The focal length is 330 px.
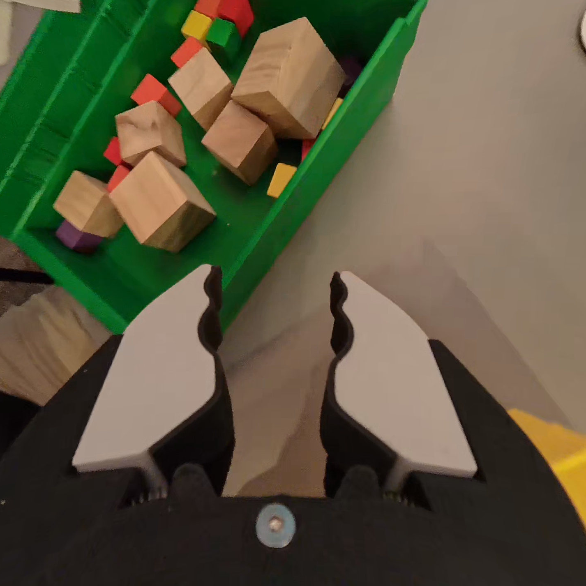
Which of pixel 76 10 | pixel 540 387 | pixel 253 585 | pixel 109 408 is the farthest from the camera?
pixel 540 387

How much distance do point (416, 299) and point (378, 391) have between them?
7.80 inches

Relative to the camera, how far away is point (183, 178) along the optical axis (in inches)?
10.80

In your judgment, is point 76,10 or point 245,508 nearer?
point 245,508

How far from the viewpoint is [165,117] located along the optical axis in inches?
10.82

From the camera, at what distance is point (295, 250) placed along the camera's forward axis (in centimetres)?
27.9

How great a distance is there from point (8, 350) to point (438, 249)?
1.440 ft

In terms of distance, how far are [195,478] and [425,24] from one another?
0.341 metres

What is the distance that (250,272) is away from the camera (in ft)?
0.717

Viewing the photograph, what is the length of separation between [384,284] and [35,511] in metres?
0.245

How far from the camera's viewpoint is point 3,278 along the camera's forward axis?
673 mm

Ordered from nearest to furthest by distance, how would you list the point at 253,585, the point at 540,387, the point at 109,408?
the point at 253,585 < the point at 109,408 < the point at 540,387

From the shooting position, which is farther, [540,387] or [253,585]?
[540,387]

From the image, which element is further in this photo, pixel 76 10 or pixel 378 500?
pixel 76 10

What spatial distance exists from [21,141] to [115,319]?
0.496 feet

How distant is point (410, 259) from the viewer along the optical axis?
0.261 metres

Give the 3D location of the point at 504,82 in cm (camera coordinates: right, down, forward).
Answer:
(15.4, -15.3, 25.4)

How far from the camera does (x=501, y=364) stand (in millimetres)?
246

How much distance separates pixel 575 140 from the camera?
24.4cm

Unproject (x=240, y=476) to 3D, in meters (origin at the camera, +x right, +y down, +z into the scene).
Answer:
(-0.046, 0.158, 0.280)

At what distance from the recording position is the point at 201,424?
0.067 m

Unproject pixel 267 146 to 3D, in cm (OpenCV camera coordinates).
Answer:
(-2.1, -11.5, 26.1)

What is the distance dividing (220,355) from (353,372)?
22.5 cm
